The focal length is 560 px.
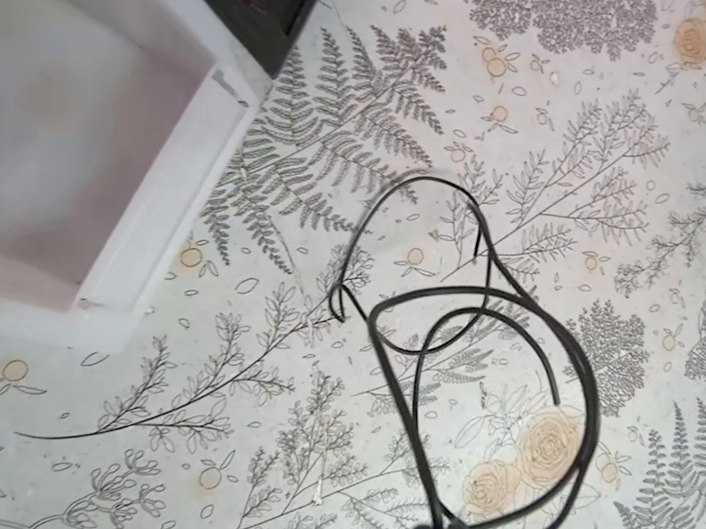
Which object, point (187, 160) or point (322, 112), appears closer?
point (187, 160)

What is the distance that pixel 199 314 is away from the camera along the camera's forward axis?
10.64 inches

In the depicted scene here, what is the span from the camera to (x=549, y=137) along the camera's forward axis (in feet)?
0.994

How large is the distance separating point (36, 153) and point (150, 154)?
0.042 metres

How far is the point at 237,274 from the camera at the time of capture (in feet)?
0.896

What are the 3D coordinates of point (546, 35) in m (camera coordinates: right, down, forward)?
(0.112, -0.123, 0.302)

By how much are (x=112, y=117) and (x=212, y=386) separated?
0.392 feet

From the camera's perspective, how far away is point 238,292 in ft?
0.897

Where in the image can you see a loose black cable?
[593, 410]

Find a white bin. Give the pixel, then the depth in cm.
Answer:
(149, 193), 22.2 cm

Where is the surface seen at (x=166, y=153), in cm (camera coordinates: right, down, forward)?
(-6.8, -4.0, 22.3)

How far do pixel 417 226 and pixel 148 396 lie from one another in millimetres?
143

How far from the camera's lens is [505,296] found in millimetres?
300

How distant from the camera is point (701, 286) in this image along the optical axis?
325mm

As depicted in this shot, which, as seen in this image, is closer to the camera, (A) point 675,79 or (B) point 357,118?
(B) point 357,118

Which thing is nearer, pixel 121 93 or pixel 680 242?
pixel 121 93

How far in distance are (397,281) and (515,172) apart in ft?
0.289

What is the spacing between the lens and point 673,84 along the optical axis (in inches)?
12.58

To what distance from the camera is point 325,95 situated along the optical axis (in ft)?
0.916
